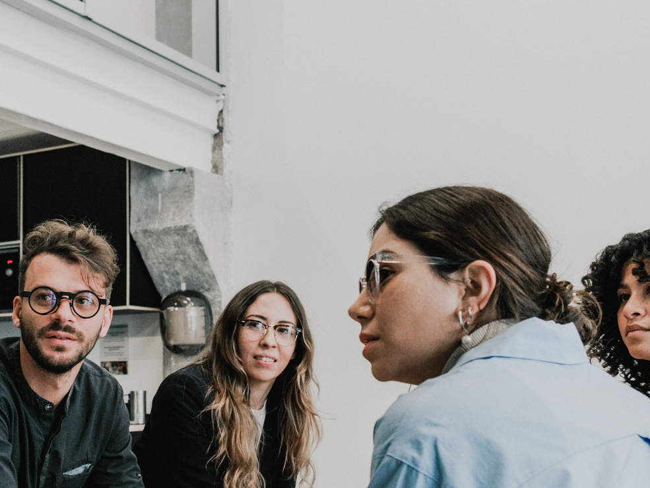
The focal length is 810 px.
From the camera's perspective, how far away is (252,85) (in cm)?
433

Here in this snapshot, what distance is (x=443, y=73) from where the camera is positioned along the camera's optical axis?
3921 mm

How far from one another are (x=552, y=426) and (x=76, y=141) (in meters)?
3.03

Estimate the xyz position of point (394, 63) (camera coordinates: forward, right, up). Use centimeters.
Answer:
(402, 32, 85)

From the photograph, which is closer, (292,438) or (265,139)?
(292,438)

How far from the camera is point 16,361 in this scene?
1811 millimetres

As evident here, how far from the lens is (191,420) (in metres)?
2.17

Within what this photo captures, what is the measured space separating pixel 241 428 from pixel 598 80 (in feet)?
7.51

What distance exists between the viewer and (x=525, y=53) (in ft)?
12.4

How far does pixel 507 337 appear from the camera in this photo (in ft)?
3.15

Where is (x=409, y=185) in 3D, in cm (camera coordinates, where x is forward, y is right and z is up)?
(394, 39, 27)

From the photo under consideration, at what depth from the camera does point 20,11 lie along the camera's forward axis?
305 cm

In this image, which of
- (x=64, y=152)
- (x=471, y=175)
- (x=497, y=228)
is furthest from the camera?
(x=64, y=152)

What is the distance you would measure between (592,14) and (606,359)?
71.2 inches

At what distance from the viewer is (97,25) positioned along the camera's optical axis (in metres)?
3.40

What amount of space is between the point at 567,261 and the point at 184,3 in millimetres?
2233

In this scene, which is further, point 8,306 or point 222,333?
point 8,306

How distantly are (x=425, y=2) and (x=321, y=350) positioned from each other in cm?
172

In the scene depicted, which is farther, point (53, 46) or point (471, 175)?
point (471, 175)

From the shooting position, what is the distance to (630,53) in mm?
3605

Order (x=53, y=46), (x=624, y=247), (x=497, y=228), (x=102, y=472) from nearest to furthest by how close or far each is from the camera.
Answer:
(x=497, y=228)
(x=102, y=472)
(x=624, y=247)
(x=53, y=46)

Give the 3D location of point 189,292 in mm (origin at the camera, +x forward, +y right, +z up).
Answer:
(4233, -713, -253)

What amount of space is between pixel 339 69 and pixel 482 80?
711mm
